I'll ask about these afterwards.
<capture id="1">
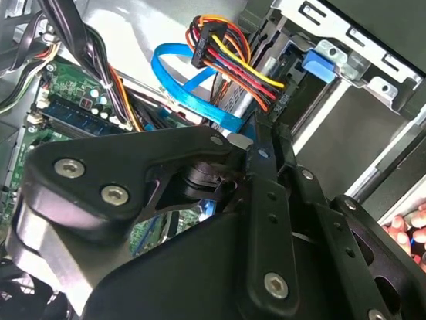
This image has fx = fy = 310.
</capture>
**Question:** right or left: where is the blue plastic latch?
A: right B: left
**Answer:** A

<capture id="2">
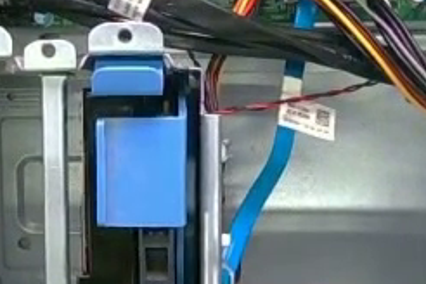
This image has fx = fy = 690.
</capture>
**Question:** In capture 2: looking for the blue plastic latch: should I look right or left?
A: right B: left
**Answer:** B

